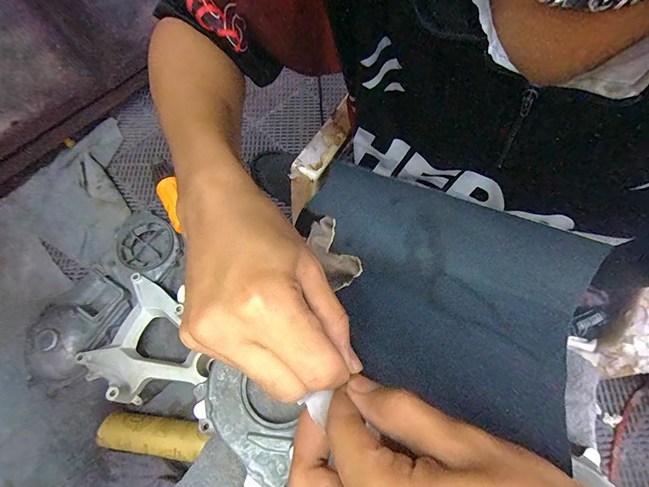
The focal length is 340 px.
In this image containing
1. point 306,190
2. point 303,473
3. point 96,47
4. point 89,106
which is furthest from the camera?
point 89,106

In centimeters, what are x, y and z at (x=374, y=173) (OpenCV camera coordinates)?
(5.0, -7.1, 34.6)

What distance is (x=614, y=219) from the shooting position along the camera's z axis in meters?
0.230

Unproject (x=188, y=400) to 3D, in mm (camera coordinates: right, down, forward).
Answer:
(-300, 348, 763)

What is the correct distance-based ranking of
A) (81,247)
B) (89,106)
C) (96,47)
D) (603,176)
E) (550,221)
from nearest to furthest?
(603,176) → (550,221) → (96,47) → (81,247) → (89,106)

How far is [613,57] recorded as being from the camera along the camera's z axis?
0.152 m

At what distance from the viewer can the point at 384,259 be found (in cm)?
32.0

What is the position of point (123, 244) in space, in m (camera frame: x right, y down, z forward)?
(-0.508, 0.003, 0.866)

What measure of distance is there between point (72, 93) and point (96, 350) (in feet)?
2.243

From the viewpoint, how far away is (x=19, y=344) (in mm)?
775

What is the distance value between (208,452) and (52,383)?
63.2 cm

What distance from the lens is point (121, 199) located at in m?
0.930

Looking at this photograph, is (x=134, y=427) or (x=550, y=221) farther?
(x=134, y=427)

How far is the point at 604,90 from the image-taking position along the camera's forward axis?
14.4 cm

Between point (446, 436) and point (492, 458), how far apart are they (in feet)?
0.056

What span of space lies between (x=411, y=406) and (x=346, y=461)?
0.036 metres

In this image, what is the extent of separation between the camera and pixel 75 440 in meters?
0.732

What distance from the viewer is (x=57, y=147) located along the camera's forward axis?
99.1 centimetres

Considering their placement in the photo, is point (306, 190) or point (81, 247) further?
point (81, 247)

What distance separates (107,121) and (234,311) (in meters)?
1.160

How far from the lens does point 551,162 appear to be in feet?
0.806

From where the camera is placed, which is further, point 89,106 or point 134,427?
point 89,106

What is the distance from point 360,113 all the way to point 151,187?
0.856 metres
